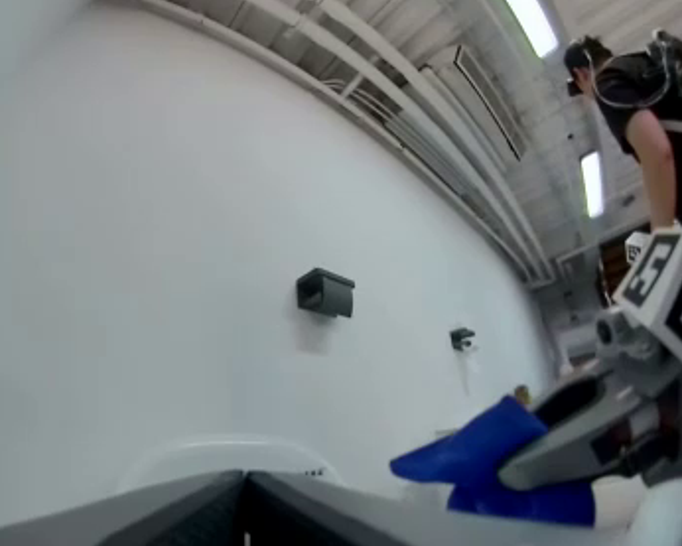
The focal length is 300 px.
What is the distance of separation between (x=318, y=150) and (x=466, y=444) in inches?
58.37

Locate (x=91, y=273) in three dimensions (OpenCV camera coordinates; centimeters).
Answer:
(-53.0, -2.0, 49.7)

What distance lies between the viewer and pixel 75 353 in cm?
40.8

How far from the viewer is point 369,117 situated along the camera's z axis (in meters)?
2.058

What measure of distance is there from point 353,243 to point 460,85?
5.722 feet

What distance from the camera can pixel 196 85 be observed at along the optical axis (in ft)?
3.458

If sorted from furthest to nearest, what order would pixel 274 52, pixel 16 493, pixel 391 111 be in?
pixel 391 111 > pixel 274 52 > pixel 16 493

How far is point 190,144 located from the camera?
34.81 inches

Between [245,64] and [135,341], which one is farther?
[245,64]

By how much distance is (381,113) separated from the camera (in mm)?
2166

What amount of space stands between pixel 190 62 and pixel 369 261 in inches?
47.23

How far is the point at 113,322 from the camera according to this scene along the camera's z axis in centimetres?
49.3

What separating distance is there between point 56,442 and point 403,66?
2.477m

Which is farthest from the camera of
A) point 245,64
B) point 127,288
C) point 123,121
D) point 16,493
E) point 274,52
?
point 274,52

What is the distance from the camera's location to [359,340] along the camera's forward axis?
1.095 meters

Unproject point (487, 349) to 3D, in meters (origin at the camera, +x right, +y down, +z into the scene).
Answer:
(1.093, 0.519, 2.179)

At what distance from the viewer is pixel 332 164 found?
4.962 ft

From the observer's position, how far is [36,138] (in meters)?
0.495

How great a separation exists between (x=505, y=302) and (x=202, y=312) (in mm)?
3095

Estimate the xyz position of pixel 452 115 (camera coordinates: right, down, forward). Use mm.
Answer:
(874, -1170, 2243)

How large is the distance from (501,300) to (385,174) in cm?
179.9

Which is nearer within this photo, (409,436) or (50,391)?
(50,391)
